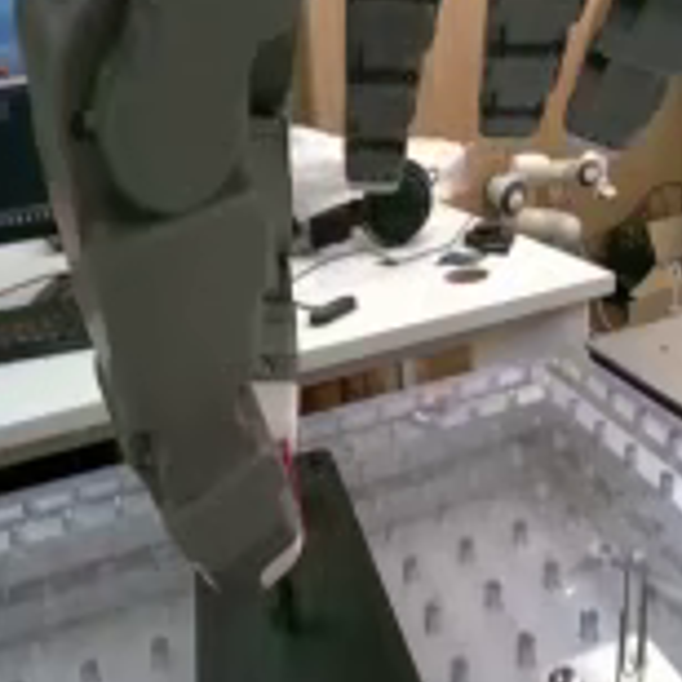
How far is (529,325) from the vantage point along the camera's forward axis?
0.730m

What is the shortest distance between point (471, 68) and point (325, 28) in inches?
25.28

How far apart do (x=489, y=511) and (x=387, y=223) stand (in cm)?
70.9

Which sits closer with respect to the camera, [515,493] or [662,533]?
[662,533]

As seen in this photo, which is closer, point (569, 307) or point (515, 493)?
point (515, 493)

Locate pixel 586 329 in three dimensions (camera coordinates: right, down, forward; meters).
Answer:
(0.298, -0.010, 0.723)

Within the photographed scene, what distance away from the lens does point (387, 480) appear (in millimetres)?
303

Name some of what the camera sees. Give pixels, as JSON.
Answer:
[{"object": "upright pins", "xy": [635, 626]}]

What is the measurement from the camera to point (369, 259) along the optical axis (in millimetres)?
916

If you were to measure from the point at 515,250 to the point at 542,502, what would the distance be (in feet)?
2.071

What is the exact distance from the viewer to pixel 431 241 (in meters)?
0.963

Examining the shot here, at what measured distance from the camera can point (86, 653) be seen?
23.4 centimetres

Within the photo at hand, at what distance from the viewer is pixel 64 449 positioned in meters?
0.633

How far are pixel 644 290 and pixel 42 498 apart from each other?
2.347 m

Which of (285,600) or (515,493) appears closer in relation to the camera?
(285,600)

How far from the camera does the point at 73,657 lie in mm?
233

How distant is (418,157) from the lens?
109.6 cm

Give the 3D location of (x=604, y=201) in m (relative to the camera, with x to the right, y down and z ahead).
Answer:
(1.284, -0.512, 2.901)
